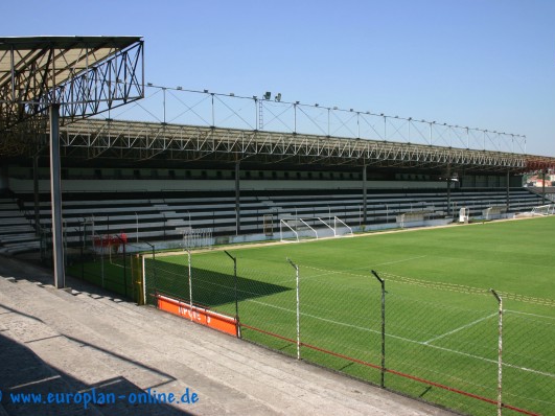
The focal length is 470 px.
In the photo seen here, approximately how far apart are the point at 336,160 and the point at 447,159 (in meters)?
13.2

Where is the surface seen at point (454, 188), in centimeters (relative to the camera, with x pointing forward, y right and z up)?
(6555, 2461, 269)

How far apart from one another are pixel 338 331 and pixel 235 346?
8.25ft

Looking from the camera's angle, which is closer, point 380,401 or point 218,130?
point 380,401

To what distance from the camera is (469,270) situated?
19.5m

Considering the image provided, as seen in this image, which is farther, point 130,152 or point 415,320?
point 130,152

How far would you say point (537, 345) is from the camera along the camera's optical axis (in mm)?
9759

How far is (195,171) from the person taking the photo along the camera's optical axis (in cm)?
4267

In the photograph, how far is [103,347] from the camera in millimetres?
8541

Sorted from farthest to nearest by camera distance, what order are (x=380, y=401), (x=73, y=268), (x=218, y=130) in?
1. (x=218, y=130)
2. (x=73, y=268)
3. (x=380, y=401)

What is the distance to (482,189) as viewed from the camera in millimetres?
70018

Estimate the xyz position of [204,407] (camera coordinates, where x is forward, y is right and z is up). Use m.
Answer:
(5.99, -0.93, -2.52)

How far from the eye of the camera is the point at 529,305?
43.3 ft

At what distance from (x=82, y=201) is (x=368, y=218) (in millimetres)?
24982

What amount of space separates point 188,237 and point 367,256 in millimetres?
11455

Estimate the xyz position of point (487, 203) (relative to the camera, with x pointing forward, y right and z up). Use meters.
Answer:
(61.85, 27.62, 0.62)

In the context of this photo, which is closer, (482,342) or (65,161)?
(482,342)

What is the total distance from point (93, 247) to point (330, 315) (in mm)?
16361

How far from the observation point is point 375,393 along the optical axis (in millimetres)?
7195

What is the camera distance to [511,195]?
68.4 m

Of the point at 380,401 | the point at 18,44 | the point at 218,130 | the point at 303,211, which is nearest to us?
the point at 380,401

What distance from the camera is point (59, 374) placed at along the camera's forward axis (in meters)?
6.13

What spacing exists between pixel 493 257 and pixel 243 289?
14.0 metres
